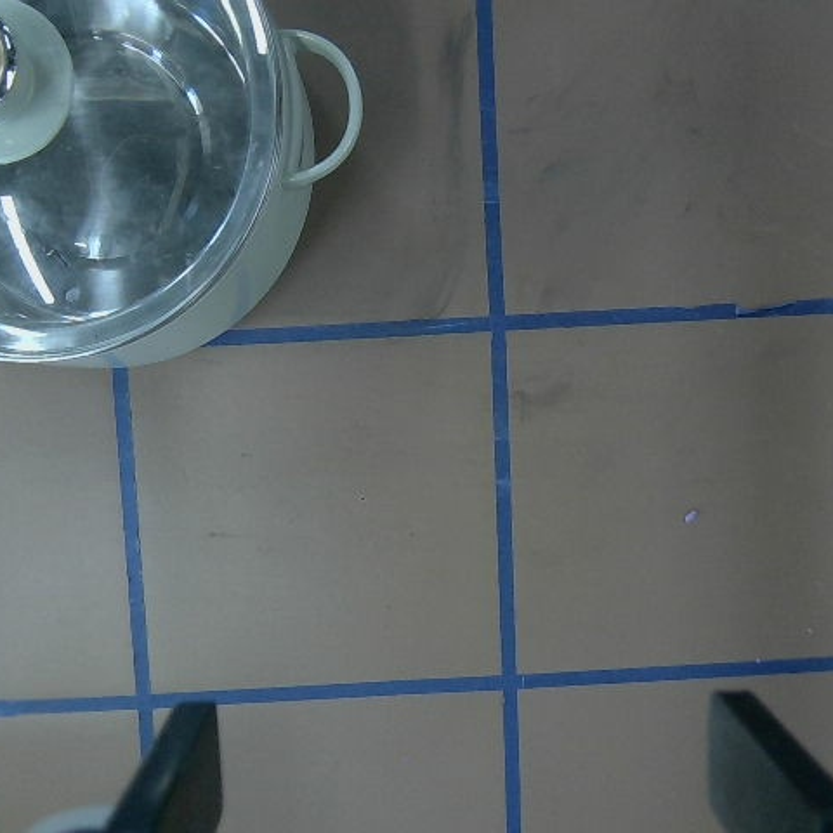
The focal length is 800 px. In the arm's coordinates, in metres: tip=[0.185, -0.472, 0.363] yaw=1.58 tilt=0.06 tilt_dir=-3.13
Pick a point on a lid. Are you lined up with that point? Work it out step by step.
Lid: pixel (101, 174)
Where the gripper would land: (419, 485)
Offset right in the picture: about -0.177 m
Offset up in the picture: about 0.188 m
Picture right, in the arm's axes = (cos(yaw), sin(yaw)) = (cos(1.58), sin(1.58)) = (-0.009, 1.000)
Picture up, in the arm's axes = (-sin(yaw), cos(yaw)) = (-1.000, -0.009)
Move = offset right * picture right + offset up * picture up = -0.177 * (-0.009, 1.000) + 0.188 * (-1.000, -0.009) = (-0.186, -0.179) m
New position = tip + move = (0.185, -0.472) + (-0.186, -0.179) = (-0.001, -0.651) m
Length of the move = sqrt((-0.186)^2 + (-0.179)^2) = 0.258 m
Lined up (within 0.02 m)? 0.258 >= 0.02, so no
